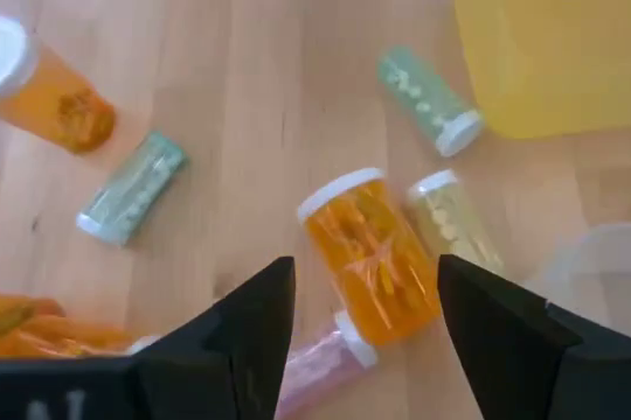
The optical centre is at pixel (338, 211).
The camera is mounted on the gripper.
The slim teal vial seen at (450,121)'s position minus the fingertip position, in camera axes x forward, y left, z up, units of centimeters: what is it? [8.1, -4.6, 6.3]
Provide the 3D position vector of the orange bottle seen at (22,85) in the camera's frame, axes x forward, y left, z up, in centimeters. [17.5, 14.7, 5.8]
